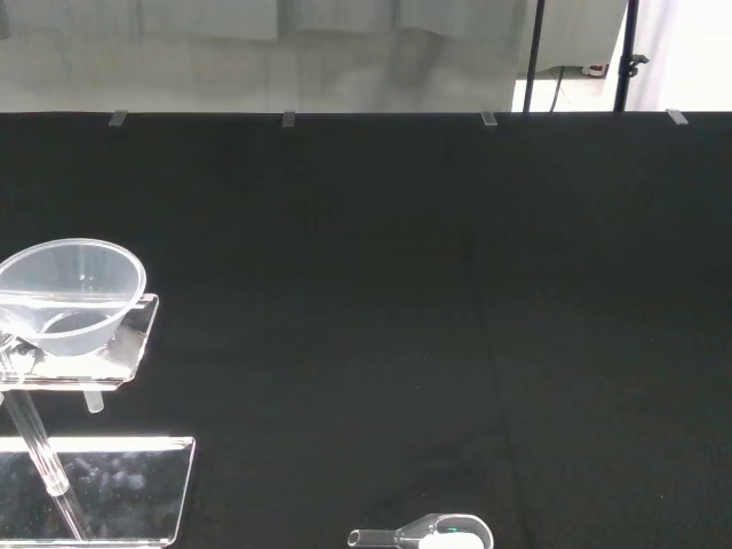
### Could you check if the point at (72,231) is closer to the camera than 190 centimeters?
yep

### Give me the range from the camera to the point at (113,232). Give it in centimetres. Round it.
81 centimeters

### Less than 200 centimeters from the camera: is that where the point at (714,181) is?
yep

